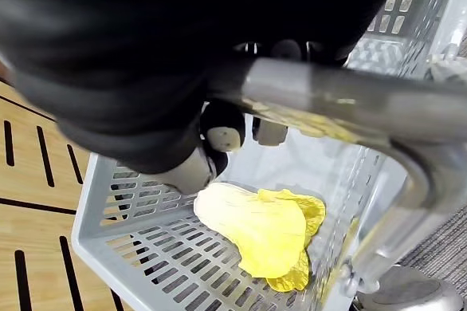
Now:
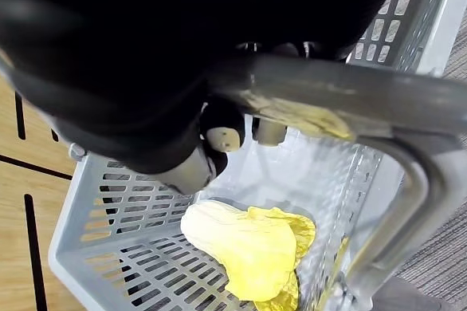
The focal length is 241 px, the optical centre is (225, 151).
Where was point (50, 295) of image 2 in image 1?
out of view
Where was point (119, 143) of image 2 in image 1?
on the gripper
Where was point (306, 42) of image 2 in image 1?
on the gripper
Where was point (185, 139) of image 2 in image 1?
on the gripper
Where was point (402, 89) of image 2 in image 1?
on the gripper
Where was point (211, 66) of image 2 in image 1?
on the gripper
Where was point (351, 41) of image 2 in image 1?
on the gripper
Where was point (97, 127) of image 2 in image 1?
on the gripper
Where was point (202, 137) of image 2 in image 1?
on the gripper
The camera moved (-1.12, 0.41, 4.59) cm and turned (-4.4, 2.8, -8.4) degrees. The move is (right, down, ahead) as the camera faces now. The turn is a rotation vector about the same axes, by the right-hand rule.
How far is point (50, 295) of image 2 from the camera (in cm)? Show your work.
Same point in image 1: out of view, so can't triangulate
Depth by eye ≈ 45.1 cm
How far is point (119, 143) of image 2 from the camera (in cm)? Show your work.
Same point in image 1: it moves with the camera, so can't triangulate
Depth by eye ≈ 6.5 cm
